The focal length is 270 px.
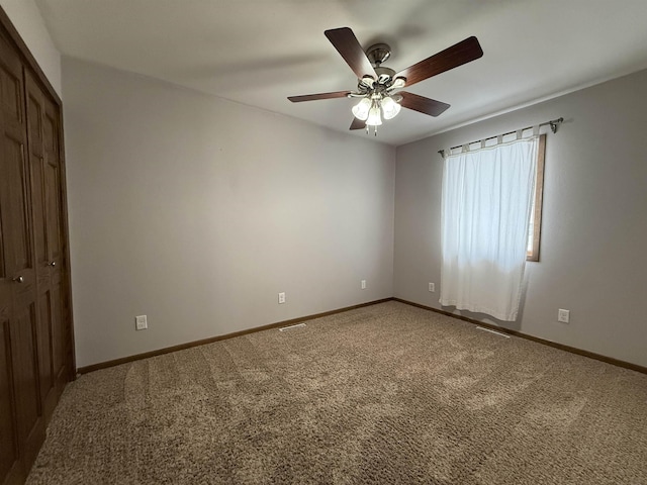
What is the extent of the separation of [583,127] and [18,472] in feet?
14.3

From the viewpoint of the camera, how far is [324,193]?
3.39m

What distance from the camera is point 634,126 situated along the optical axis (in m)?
2.15

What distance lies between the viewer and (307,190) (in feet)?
10.6

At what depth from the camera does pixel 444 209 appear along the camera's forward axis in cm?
344

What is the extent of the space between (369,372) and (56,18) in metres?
3.16

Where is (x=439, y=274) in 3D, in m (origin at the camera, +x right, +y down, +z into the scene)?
(1.55, 0.43, 3.59)

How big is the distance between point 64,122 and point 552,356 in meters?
4.47

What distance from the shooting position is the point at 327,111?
2.87 metres

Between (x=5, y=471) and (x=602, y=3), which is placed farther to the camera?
(x=602, y=3)

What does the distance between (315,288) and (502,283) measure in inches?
82.5

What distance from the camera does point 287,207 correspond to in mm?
3088

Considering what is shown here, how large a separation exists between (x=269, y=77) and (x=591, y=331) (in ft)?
11.7

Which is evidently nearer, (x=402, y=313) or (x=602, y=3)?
(x=602, y=3)

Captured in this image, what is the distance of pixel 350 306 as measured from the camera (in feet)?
12.3

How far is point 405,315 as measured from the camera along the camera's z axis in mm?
3512

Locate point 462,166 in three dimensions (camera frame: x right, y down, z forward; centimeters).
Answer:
(167, -92, 322)

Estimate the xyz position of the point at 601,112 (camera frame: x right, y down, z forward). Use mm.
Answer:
(2375, -1112, 2297)

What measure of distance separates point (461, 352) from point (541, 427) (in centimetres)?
96

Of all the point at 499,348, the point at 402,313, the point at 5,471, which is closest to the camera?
the point at 5,471

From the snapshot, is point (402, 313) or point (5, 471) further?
point (402, 313)

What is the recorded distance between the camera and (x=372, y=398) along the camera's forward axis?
1832 mm

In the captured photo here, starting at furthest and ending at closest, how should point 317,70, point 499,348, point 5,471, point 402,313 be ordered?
point 402,313
point 499,348
point 317,70
point 5,471
